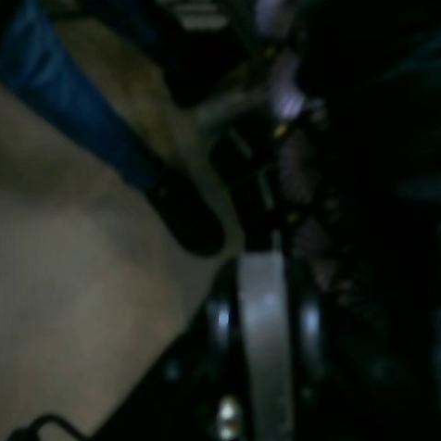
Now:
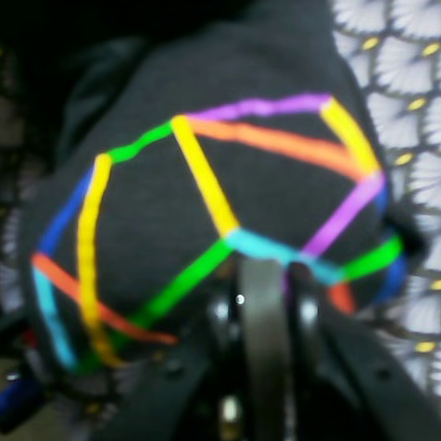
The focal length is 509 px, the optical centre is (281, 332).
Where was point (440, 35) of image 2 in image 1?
out of view
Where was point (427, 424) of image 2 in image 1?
on the gripper
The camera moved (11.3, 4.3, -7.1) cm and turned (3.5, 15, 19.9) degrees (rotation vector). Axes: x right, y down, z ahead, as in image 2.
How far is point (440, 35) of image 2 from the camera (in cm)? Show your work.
In image 1: out of view, so can't triangulate
Depth by eye ~ 23.1 cm
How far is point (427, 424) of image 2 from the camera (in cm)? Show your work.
In image 1: it moves with the camera, so can't triangulate
Depth by eye ~ 7.2 cm
